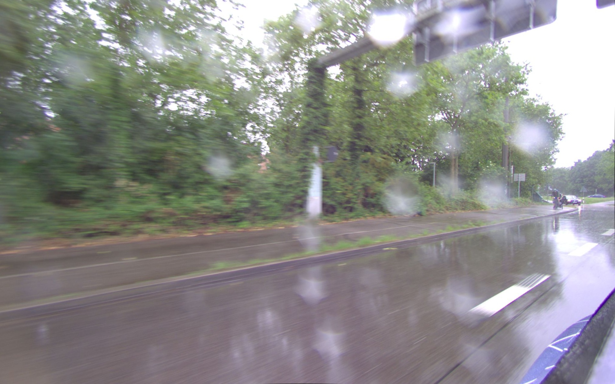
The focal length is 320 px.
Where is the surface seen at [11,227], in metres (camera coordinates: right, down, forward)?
(-6.23, 0.80, 6.79)

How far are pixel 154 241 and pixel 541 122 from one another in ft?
159

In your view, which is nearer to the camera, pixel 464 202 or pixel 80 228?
pixel 80 228

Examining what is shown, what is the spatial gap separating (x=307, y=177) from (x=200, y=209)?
14.9ft

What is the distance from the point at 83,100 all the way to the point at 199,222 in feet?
17.7

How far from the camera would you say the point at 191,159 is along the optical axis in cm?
999

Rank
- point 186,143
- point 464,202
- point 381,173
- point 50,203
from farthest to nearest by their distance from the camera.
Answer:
point 464,202 → point 381,173 → point 186,143 → point 50,203

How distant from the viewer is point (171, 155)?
30.7 feet

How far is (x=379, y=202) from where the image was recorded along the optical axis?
15.1 meters

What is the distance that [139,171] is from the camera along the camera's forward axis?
32.7 ft

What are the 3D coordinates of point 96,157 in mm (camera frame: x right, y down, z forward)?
(-5392, -781, 8277)

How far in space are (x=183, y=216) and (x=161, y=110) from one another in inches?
158

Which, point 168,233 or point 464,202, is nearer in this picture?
point 168,233

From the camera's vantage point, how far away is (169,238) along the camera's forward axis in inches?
325

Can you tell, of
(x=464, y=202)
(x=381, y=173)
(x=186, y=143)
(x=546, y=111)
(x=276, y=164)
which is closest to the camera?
(x=186, y=143)

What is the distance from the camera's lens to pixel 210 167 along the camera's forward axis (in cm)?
1015

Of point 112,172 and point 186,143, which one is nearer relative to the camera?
point 112,172

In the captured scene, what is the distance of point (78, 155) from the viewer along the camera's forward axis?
9693mm

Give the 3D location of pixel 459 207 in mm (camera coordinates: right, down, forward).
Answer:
(10072, 1200, 20564)

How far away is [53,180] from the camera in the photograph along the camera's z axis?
846 centimetres

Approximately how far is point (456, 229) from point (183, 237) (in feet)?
30.9

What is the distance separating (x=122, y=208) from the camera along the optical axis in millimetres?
8155

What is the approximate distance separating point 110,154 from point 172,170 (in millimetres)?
1732
